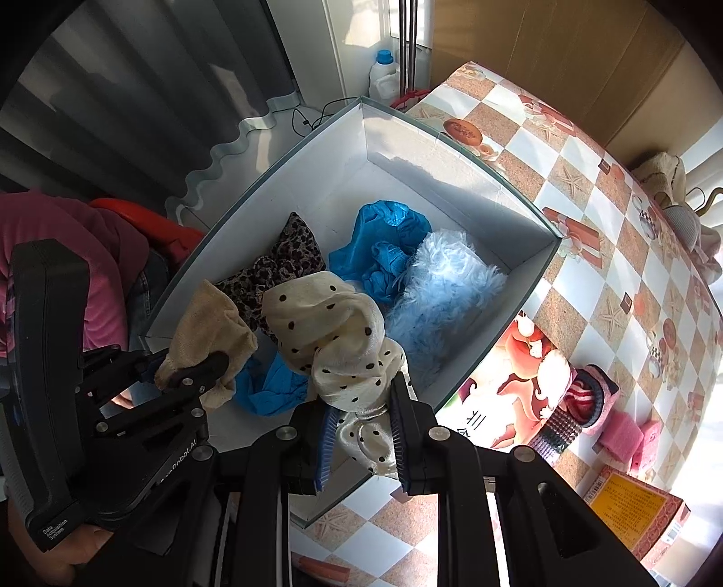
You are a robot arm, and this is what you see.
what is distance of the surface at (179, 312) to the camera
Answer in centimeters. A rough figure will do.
21 centimeters
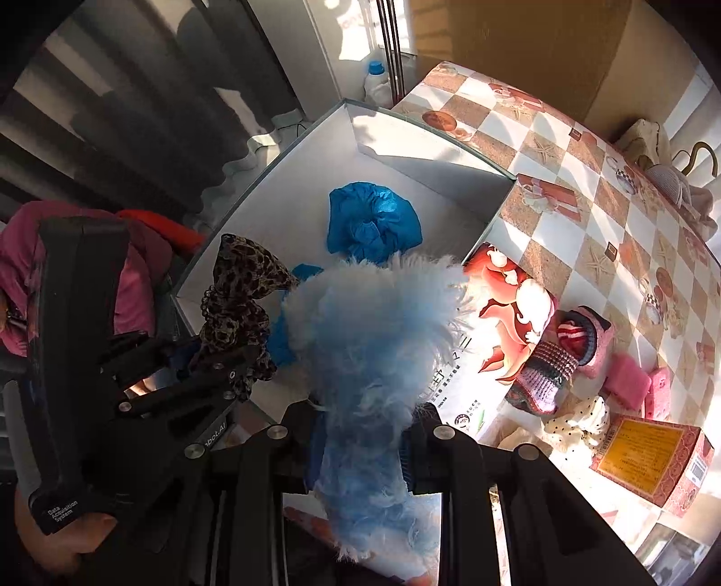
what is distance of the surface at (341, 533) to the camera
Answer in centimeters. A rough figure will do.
9 centimeters
